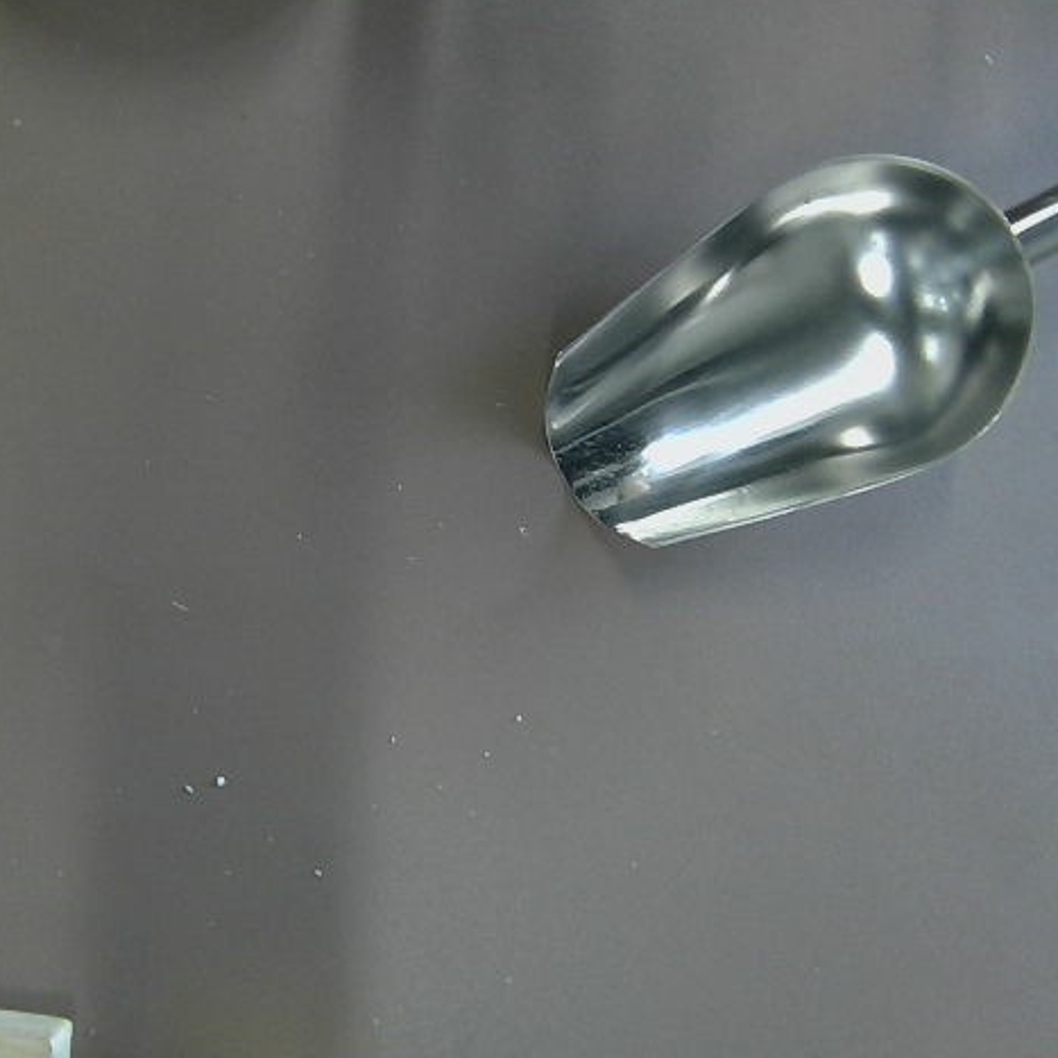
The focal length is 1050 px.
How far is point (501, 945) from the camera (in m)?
0.347
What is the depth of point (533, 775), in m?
0.348
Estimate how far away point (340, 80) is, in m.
0.355
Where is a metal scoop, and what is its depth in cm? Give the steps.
Position in the image: (837, 338)
Edges: (801, 178), (940, 456)
Apparent size = √((940 − 801)² + (456 − 178)²) = 311 px
Actual size ≈ 9.5 cm
Distance = focal length × actual size / apparent size = 1050 × 9.5 / 311 = 32.1 cm
